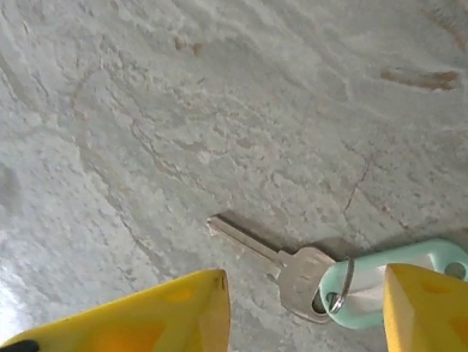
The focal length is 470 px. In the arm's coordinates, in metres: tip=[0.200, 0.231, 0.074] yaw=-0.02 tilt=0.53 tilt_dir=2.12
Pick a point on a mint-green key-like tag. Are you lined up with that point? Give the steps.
Mint-green key-like tag: at (439, 255)
Where the gripper would land: (362, 222)
Offset right in the image ≈ 0.024 m
Offset up in the image ≈ -0.009 m
Image right, in the arm's axes = (cos(yaw), sin(yaw)) = (cos(-0.02), sin(-0.02)) = (1.000, -0.020)
Image up, in the arm's axes = (-sin(yaw), cos(yaw)) = (0.020, 1.000)
Move = offset right × image right + offset up × image up = 0.024 × (1.000, -0.020) + (-0.009) × (0.020, 1.000) = (0.024, -0.009) m
Goal = tip + move = (0.200, 0.231) + (0.024, -0.009) = (0.224, 0.222) m
Length of the move = √(0.024² + (-0.009)²) = 0.026 m
Lined up (within 0.02 m)? 0.026 ≥ 0.02, so no
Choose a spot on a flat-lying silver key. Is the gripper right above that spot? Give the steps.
Flat-lying silver key: at (298, 270)
Where the gripper would land: (362, 222)
Offset right in the image ≈ -0.022 m
Offset up in the image ≈ -0.017 m
Image right, in the arm's axes = (cos(yaw), sin(yaw)) = (cos(-0.02), sin(-0.02)) = (1.000, -0.020)
Image up, in the arm's axes = (-sin(yaw), cos(yaw)) = (0.020, 1.000)
Move = offset right × image right + offset up × image up = -0.022 × (1.000, -0.020) + (-0.017) × (0.020, 1.000) = (-0.022, -0.017) m
Goal = tip + move = (0.200, 0.231) + (-0.022, -0.017) = (0.178, 0.214) m
Length of the move = √((-0.022)² + (-0.017)²) = 0.028 m
Lined up (within 0.02 m)? 0.028 ≥ 0.02, so no
